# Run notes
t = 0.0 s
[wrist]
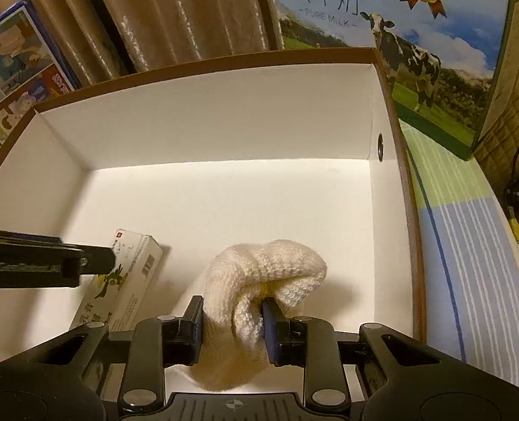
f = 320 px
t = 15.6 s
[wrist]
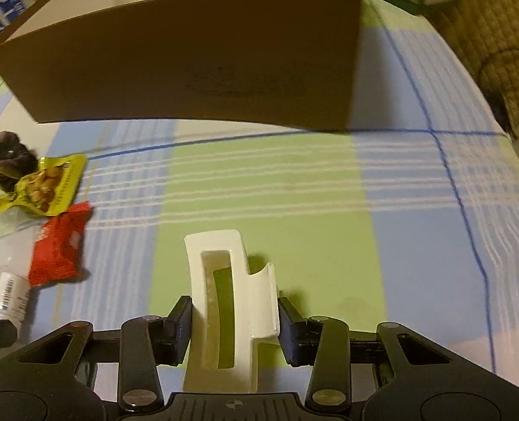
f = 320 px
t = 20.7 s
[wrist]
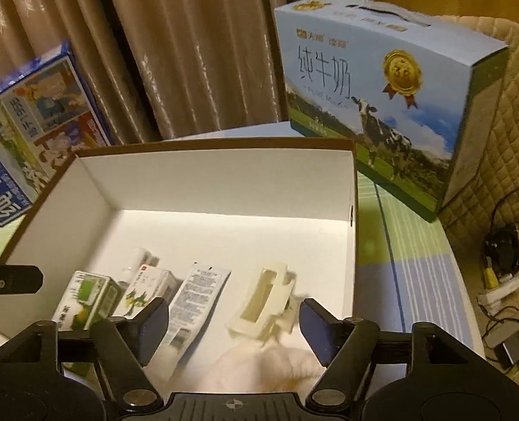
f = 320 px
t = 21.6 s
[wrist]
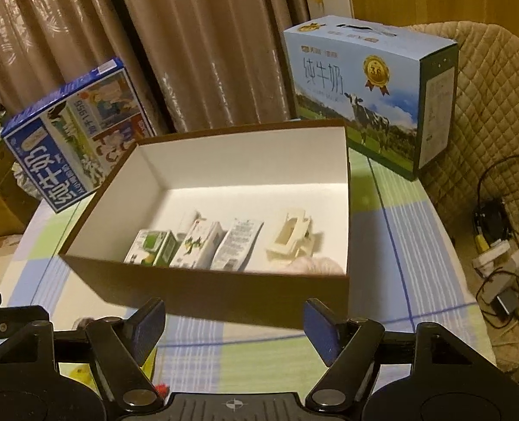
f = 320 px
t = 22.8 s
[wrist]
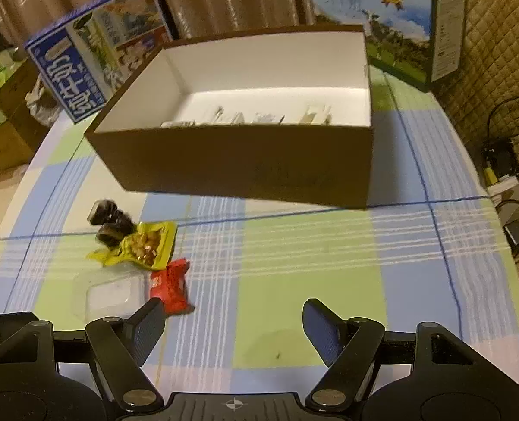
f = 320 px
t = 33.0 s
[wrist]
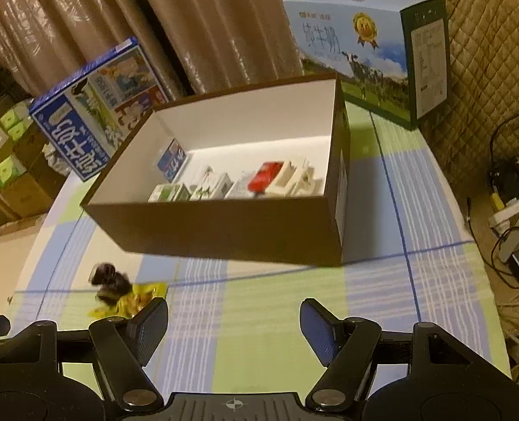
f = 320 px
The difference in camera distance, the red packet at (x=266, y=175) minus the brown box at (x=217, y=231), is 10 centimetres.
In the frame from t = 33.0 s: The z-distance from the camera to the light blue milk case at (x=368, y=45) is 42 centimetres.
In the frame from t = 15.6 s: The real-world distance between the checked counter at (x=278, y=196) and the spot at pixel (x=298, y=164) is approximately 3 centimetres.
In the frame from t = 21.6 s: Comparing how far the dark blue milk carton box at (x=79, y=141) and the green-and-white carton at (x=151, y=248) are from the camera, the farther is the dark blue milk carton box.
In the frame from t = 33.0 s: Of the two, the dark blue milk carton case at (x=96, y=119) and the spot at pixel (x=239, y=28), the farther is the spot at pixel (x=239, y=28).
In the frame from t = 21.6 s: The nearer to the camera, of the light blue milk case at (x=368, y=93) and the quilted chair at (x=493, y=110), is the light blue milk case.
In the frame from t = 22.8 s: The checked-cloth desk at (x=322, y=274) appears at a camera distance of 32 centimetres.
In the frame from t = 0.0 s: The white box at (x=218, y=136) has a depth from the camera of 29 centimetres.
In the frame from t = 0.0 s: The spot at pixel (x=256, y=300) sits 12 centimetres from the camera.
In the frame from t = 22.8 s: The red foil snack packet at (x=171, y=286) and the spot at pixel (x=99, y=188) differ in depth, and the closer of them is the red foil snack packet at (x=171, y=286).
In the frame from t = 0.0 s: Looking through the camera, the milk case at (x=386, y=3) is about 23 centimetres away.
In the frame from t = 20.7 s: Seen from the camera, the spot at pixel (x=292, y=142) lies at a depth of 30 centimetres.
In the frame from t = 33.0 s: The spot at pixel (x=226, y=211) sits 33 centimetres from the camera.
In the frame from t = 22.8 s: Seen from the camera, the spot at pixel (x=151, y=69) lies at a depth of 48 centimetres.
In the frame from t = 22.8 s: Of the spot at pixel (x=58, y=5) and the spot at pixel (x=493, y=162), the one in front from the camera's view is the spot at pixel (x=493, y=162).
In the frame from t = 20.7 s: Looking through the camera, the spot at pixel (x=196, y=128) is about 155 centimetres away.
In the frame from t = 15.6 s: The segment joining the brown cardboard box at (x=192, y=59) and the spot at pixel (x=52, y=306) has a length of 21 centimetres.
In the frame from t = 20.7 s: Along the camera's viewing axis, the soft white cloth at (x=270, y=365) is 24 centimetres out.
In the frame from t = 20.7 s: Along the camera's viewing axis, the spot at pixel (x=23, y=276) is 16 centimetres out.
